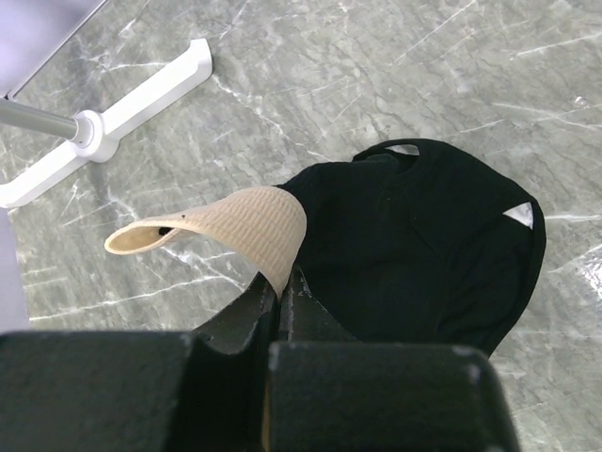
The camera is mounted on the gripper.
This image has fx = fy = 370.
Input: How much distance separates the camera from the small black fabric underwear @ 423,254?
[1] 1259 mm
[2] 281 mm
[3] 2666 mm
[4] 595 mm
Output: [2]
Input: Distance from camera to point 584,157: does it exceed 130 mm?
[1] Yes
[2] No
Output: [1]
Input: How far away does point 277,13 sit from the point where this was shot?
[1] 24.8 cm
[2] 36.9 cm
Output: [2]
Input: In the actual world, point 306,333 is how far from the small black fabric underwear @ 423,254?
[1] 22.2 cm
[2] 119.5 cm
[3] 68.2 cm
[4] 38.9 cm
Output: [1]
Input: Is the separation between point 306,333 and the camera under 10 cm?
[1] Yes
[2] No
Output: [1]
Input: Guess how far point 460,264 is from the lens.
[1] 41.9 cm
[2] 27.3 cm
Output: [2]
